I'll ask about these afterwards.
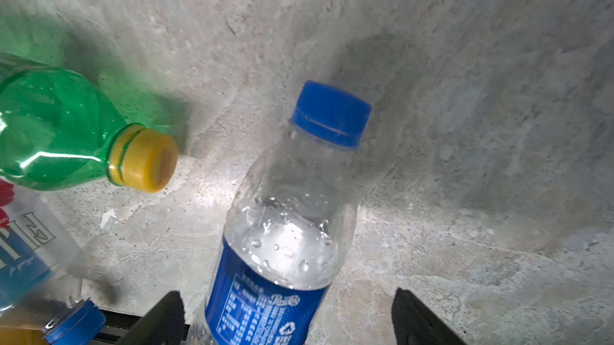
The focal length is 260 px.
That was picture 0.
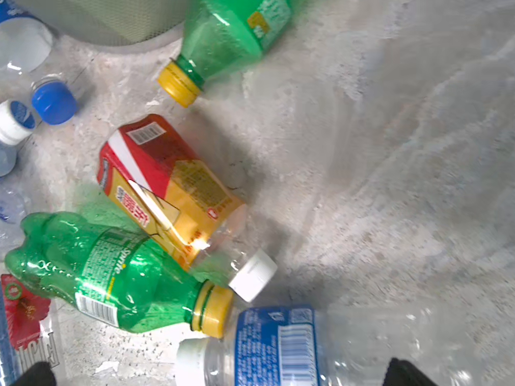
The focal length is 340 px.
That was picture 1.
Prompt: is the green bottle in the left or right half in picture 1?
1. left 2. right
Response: 1.

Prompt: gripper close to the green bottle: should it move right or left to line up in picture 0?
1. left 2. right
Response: 1.

